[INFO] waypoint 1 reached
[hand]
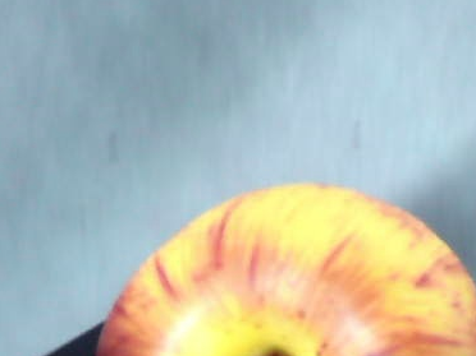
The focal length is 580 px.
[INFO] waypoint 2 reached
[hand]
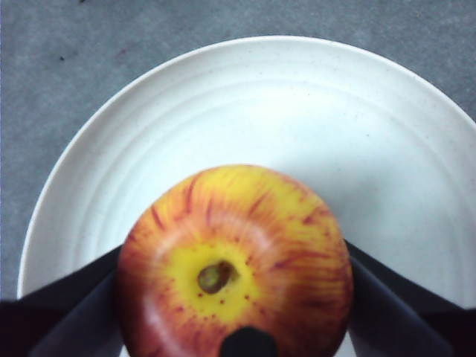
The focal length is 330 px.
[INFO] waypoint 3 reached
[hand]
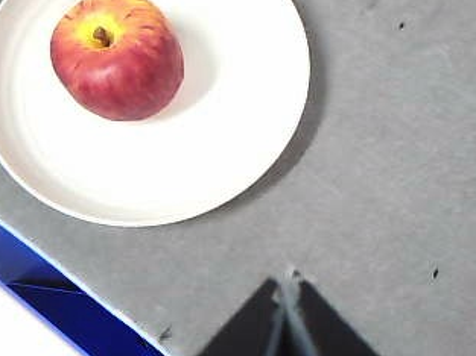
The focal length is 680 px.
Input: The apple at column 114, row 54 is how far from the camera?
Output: About 375 mm from the camera.
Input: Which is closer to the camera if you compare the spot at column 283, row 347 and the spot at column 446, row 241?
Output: The spot at column 283, row 347, it seems.
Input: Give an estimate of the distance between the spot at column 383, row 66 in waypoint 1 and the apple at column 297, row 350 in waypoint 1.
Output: It comes to 246 mm.
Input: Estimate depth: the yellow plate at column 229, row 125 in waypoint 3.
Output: About 431 mm from the camera.
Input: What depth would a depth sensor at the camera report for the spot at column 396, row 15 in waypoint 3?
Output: Somewhere near 450 mm.
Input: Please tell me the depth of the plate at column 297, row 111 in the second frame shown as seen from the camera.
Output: 169 mm.
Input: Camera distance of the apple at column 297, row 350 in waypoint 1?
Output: Around 83 mm.
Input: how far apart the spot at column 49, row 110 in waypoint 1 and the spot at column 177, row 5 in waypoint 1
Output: They're about 83 mm apart.
